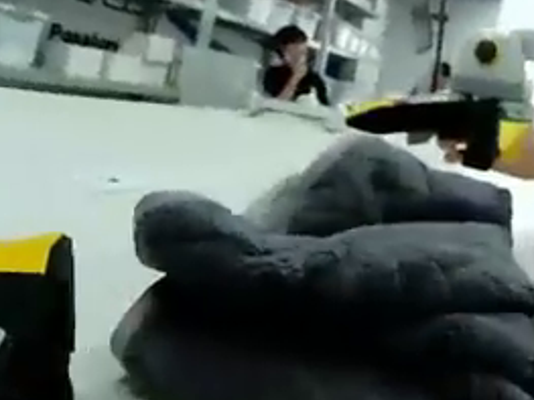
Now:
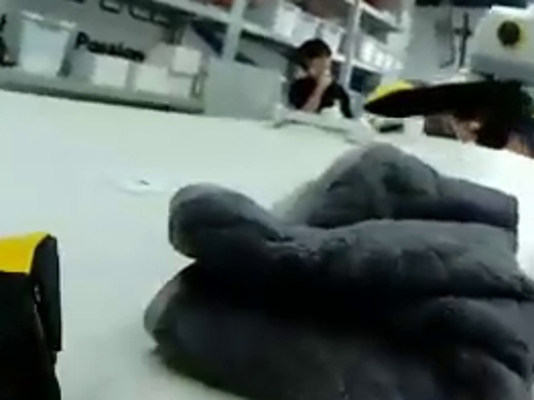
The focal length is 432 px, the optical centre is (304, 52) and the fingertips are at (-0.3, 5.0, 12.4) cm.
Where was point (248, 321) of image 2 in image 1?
[227, 348]
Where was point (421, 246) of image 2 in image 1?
[419, 256]
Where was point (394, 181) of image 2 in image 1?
[382, 178]
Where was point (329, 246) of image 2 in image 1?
[316, 260]
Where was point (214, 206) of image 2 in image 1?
[185, 215]
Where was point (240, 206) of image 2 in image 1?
[215, 215]
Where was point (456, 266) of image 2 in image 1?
[460, 278]
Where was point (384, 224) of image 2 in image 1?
[377, 230]
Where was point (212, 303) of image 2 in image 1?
[184, 327]
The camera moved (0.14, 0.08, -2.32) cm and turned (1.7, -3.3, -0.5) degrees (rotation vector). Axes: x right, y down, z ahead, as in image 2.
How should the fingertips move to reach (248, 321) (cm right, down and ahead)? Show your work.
In image 1: (227, 348)
Lens distortion: too large to triangulate
Depth by eye ≈ 13.8 cm
Right of the camera ≈ -2.1 cm
Down from the camera ≈ 10.1 cm
Offset = (right, down, depth) - fingertips = (-2.1, 10.1, 13.8) - (-0.3, 5.0, 12.4) = (-1.8, 5.1, 1.4) cm
Is that point where the fingertips would close? no
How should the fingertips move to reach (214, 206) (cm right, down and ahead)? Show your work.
In image 1: (185, 215)
Lens distortion: too large to triangulate
Depth by eye ≈ 16.2 cm
Right of the camera ≈ -3.6 cm
Down from the camera ≈ 6.1 cm
Offset = (right, down, depth) - fingertips = (-3.6, 6.1, 16.2) - (-0.3, 5.0, 12.4) = (-3.3, 1.1, 3.8) cm
Is that point where the fingertips would close? no
